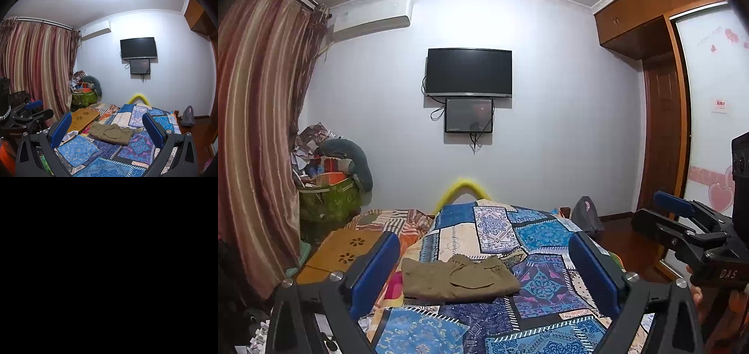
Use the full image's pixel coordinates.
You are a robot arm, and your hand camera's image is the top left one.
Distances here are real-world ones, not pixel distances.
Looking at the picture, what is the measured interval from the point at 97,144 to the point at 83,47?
237.0 cm

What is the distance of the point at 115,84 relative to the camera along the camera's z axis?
73.95 inches

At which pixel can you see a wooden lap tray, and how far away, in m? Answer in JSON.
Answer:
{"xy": [81, 119], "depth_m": 0.905}

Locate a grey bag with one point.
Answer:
(187, 117)

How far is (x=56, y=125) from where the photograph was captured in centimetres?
8.4

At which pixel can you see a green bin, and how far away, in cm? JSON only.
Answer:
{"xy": [84, 98], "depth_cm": 176.3}

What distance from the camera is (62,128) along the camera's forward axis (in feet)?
0.287

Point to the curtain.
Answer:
(34, 71)

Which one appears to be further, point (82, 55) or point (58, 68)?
point (82, 55)

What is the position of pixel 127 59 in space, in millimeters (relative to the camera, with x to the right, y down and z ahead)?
(434, -636, 1649)

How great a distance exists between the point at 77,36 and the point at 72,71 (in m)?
1.086

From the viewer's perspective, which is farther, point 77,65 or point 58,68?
point 77,65

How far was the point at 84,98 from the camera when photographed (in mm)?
1772

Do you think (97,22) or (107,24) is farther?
(97,22)

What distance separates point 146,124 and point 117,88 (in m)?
1.783

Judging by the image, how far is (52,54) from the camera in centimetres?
153.6

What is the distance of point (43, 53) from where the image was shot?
1.284m

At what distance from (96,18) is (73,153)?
103.38 inches

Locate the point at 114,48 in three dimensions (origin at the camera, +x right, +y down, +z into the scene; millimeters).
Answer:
(169, -945, 1724)

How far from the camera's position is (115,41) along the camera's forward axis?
5.496ft

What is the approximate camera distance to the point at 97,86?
1.964 m
